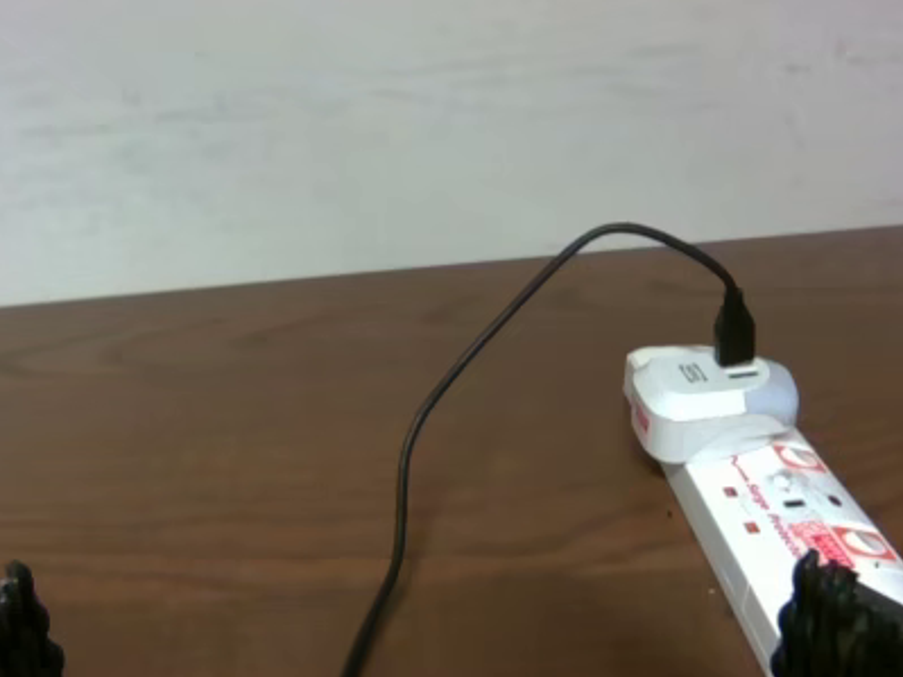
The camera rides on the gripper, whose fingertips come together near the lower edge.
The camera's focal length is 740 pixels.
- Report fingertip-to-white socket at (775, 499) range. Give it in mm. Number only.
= 267
